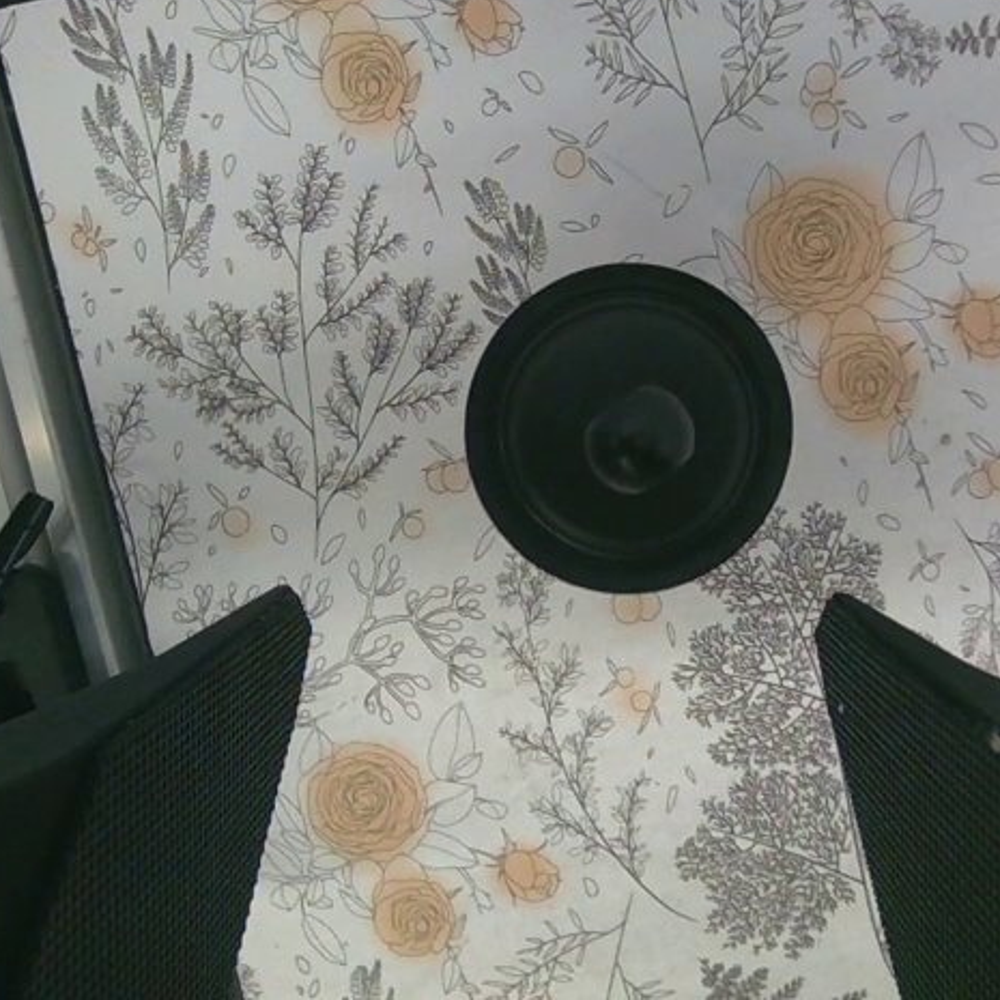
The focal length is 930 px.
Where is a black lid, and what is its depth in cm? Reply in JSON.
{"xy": [622, 474], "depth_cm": 16.0}
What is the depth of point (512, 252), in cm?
27.5
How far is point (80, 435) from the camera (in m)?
0.28
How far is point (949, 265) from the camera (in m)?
0.27
